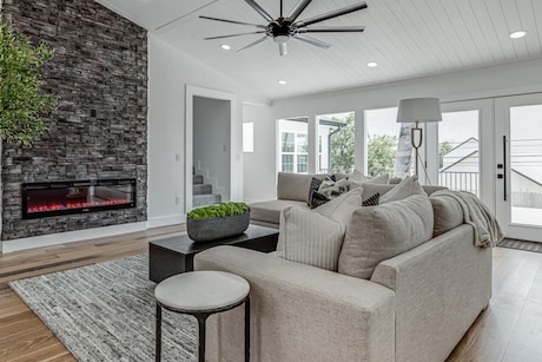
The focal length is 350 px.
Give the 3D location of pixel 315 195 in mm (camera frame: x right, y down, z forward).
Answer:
(493, 154, 4032)

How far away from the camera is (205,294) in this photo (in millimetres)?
1371

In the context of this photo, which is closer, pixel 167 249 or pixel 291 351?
pixel 291 351

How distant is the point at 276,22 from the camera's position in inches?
126

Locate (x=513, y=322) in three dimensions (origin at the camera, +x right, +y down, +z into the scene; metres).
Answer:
(1.61, 0.94, 2.51)

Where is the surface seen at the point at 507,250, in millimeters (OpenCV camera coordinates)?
(2800, 816, 4417)

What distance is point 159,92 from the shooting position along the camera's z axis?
209 inches

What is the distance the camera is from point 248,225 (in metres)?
3.15

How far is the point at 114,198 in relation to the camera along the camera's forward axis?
4.80m

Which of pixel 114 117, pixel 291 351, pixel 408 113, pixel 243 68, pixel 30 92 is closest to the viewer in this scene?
pixel 291 351

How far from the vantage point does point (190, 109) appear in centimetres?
571

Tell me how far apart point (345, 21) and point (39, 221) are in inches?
176

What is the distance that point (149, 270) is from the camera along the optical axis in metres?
3.02

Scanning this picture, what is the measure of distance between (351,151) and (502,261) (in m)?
3.18

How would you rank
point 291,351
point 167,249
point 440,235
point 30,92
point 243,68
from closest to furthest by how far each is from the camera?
point 291,351 → point 440,235 → point 167,249 → point 30,92 → point 243,68

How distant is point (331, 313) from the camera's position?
1.30 metres

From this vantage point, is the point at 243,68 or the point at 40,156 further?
the point at 243,68

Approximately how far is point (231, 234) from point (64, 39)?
3455 mm

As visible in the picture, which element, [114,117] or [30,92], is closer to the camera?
[30,92]

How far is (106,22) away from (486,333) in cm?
532

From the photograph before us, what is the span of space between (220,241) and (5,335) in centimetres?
154

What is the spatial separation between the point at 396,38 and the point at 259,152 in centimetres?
415

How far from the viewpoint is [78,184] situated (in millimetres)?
4380
